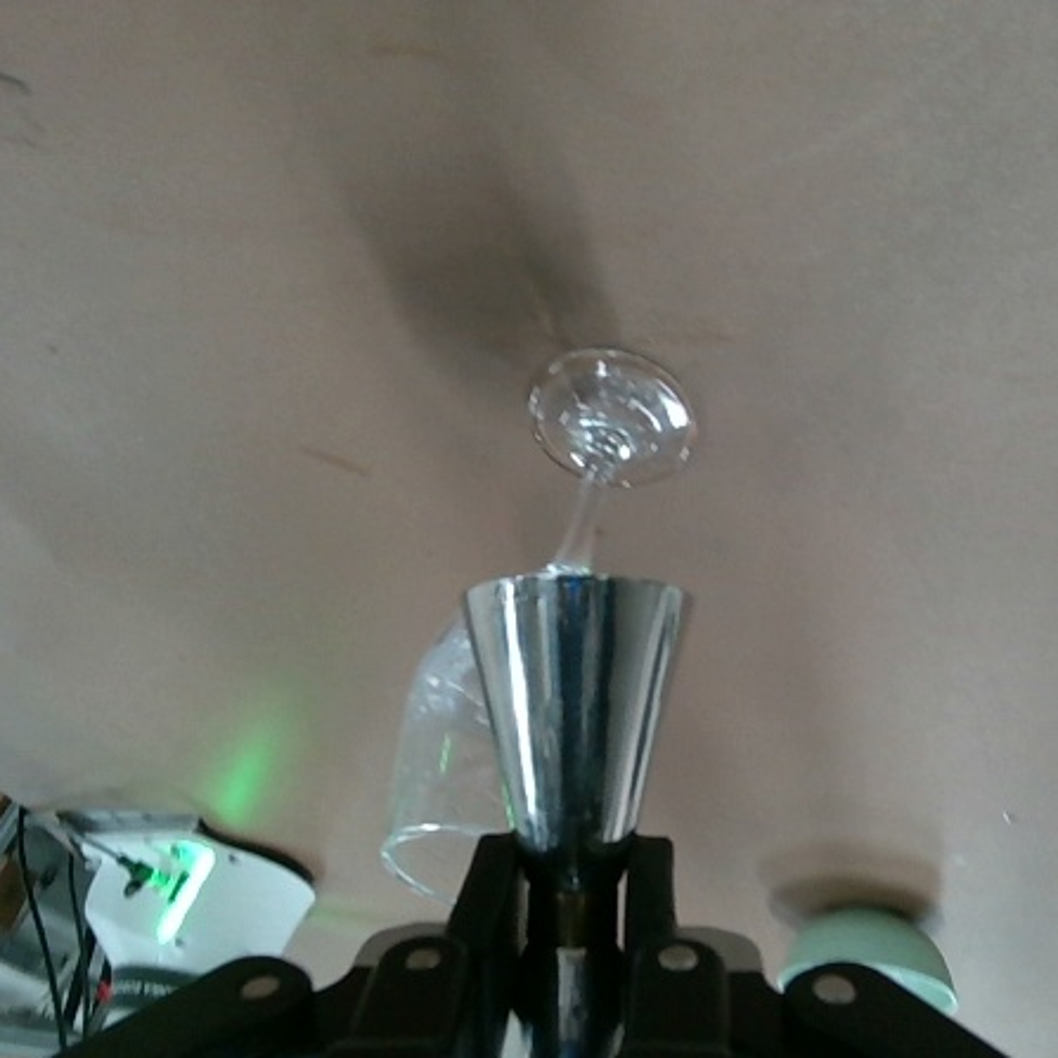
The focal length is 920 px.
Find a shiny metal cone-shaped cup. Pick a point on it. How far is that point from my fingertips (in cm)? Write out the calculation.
Where the fingertips would meet: at (572, 924), depth ~ 16.4 cm
Shiny metal cone-shaped cup: at (571, 649), depth ~ 14.2 cm
Ahead = object depth - fingertip depth = 14.2 - 16.4 = -2.2 cm
Right of the fingertips ~ 0.1 cm
Down from the fingertips ~ -5.1 cm
Distance = sqrt(ahead**2 + right**2 + down**2) = sqrt((-2.2)**2 + 0.1**2 + (-5.1)**2) = 5.6 cm
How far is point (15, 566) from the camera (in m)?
0.531
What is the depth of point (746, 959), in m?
0.126
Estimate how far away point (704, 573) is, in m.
0.442
